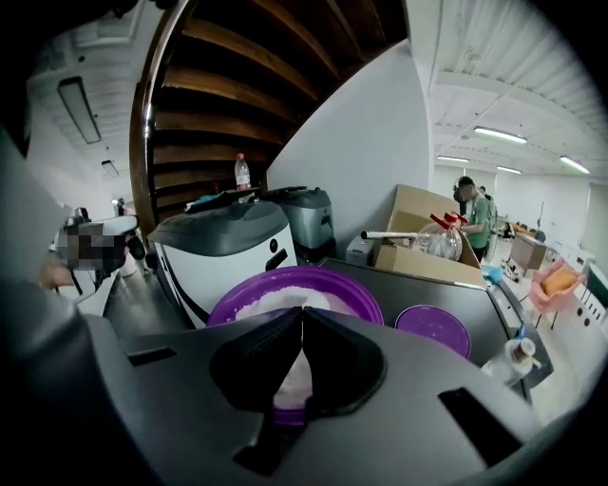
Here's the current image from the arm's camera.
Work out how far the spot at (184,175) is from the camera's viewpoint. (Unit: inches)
~39.6in

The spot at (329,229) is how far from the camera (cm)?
~118.1cm

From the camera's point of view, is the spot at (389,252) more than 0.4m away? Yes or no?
Yes

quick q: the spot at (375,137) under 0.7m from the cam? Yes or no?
No

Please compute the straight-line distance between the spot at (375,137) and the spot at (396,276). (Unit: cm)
~115.9cm

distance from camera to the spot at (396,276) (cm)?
~39.7cm

